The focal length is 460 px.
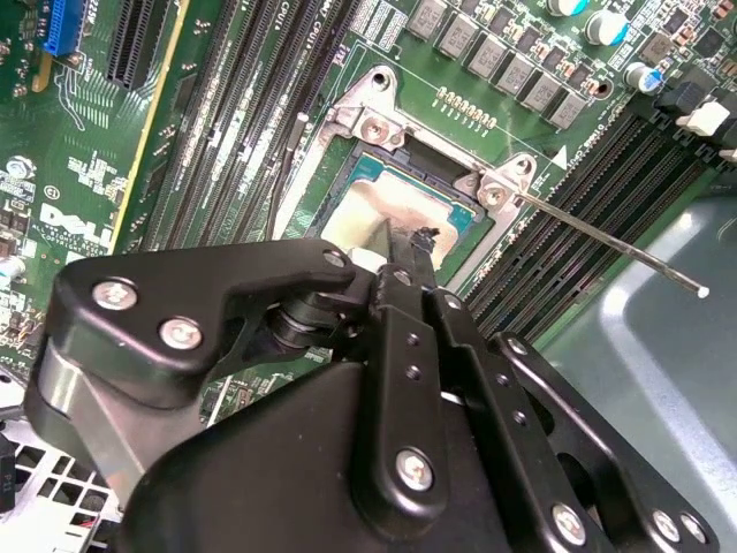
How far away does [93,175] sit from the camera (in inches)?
6.10

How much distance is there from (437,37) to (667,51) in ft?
0.226

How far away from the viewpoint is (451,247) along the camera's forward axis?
162 millimetres

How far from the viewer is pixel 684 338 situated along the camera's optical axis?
0.151 m

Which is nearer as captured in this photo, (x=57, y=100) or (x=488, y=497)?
(x=488, y=497)

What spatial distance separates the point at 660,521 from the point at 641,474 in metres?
0.011

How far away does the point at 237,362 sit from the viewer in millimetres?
99

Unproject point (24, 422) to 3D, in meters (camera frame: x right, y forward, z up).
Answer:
(-0.189, 0.249, -0.082)

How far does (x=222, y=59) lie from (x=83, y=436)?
111 mm

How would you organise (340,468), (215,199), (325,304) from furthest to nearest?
(215,199), (325,304), (340,468)

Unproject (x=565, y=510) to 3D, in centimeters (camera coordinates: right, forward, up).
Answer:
(3.0, 6.8, -3.6)

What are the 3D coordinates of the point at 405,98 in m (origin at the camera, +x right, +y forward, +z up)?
(0.012, 0.142, 0.055)

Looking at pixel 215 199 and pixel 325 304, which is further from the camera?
pixel 215 199

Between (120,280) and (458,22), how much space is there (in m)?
0.108

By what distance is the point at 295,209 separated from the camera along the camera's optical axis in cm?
16.1

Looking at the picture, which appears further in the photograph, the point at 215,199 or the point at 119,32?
the point at 215,199

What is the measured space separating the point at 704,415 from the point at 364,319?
0.354 feet

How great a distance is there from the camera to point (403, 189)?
0.152 metres

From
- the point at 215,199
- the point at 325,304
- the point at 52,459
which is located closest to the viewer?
the point at 325,304

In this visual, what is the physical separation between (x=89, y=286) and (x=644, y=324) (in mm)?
176

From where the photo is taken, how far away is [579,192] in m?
0.155

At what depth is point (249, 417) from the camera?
0.216ft

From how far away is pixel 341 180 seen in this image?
0.505 ft
